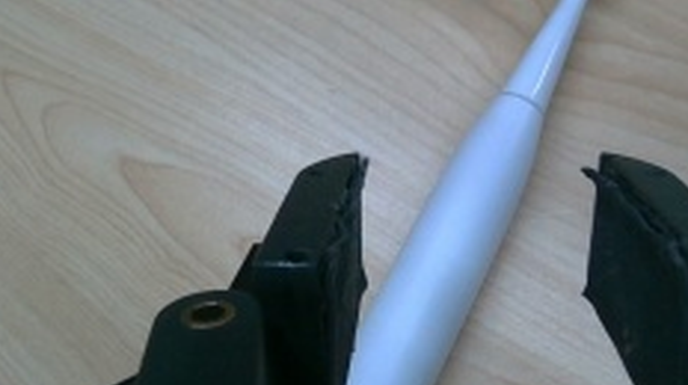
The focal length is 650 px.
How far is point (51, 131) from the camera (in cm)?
23.3
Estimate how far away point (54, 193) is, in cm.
22.1
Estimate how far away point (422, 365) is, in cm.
17.0
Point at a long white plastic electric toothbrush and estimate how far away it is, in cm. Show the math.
Pixel: (464, 238)
Edge pixels: (431, 201), (502, 236)
Apparent size = √((502 − 431)² + (236 − 201)²) = 79 px
Real size ≈ 2.3 cm
Distance = focal length × real size ÷ apparent size = 650 × 2.3 ÷ 79 = 18.9 cm
